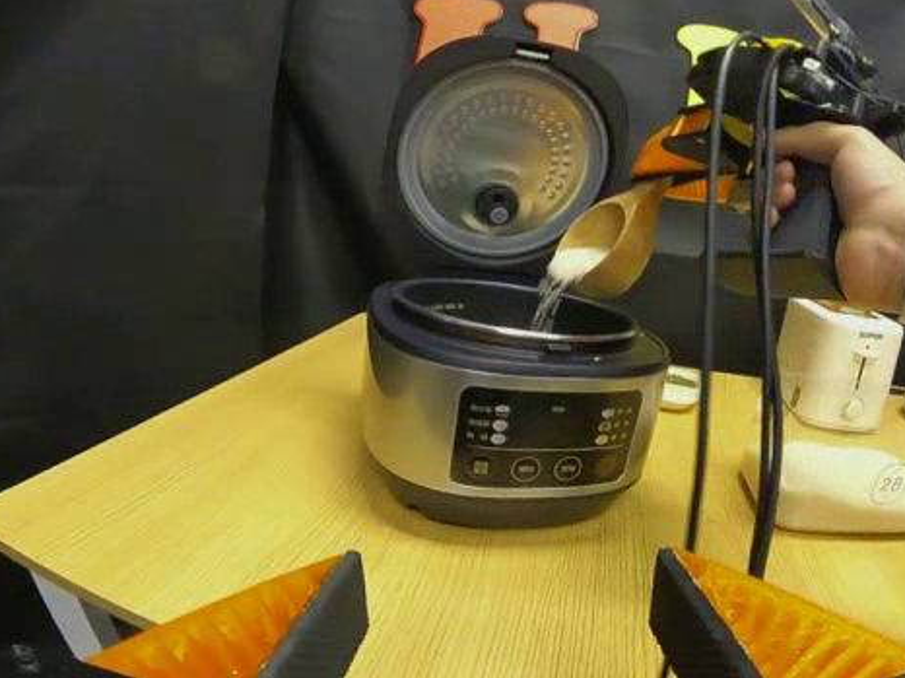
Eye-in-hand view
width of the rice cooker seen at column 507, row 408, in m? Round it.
~0.20 meters
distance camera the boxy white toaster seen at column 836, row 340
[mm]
~681 millimeters
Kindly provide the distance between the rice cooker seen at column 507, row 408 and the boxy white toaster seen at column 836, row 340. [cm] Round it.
~49 centimeters
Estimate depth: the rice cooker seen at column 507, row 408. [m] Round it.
~0.36 meters
